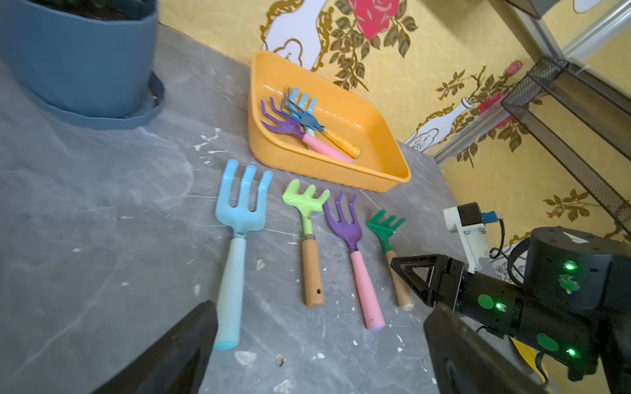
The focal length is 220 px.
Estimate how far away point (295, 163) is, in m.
0.353
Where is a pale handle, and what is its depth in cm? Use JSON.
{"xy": [231, 289], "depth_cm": 22.6}
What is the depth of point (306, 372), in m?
0.240
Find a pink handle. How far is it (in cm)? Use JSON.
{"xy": [375, 323], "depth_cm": 29.4}
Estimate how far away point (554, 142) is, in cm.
57.5
